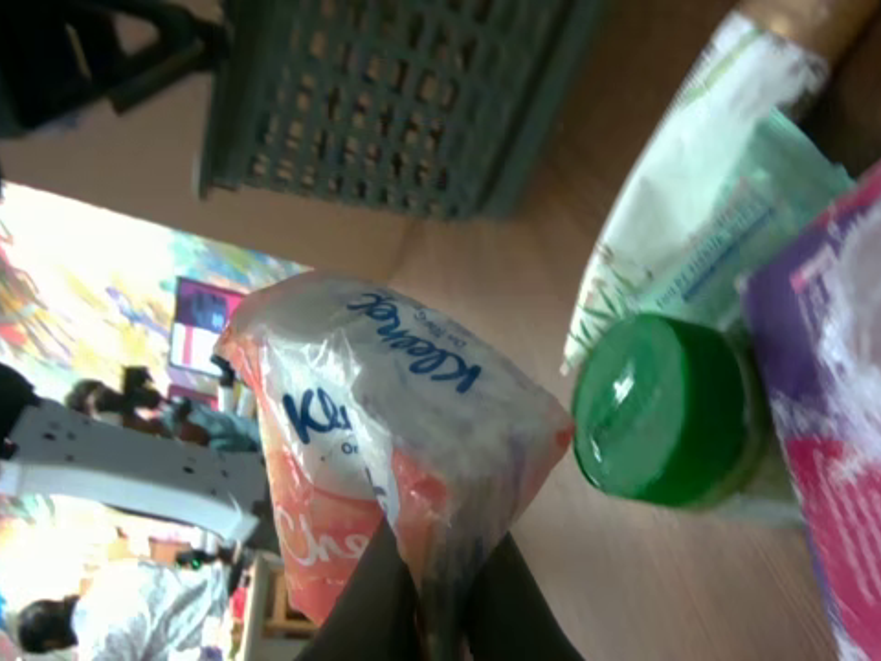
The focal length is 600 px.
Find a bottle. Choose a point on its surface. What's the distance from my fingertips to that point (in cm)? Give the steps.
Where the fingertips would meet: pixel (439, 547), depth ≈ 9.5 cm
Bottle: pixel (676, 448), depth ≈ 18.0 cm
Ahead = object depth − fingertip depth = 18.0 − 9.5 = 8.5 cm
Right of the fingertips ≈ 7.1 cm
Down from the fingertips ≈ 0.2 cm
Distance = √(ahead² + right² + down²) = √(8.5² + 7.1² + 0.2²) = 11.1 cm
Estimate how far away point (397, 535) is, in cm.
8.1
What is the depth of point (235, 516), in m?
0.50
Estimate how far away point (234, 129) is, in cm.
48.2
